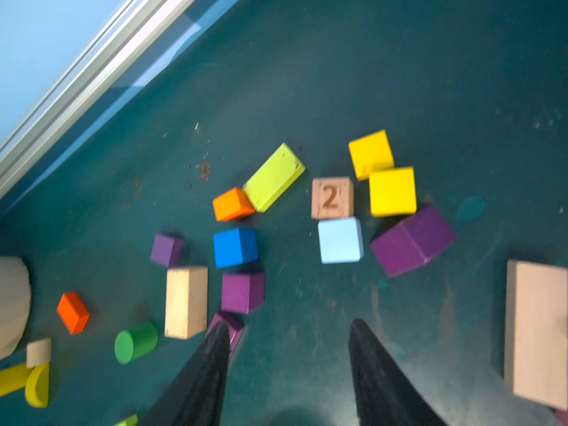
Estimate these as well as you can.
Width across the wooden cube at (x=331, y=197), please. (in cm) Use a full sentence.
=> The width of the wooden cube at (x=331, y=197) is 3 cm.
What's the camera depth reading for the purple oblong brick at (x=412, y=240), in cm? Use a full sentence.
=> From the viewpoint of this photo, the purple oblong brick at (x=412, y=240) is 17 cm away.
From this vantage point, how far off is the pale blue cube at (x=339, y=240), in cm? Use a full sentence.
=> The pale blue cube at (x=339, y=240) is at a depth of 18 cm.
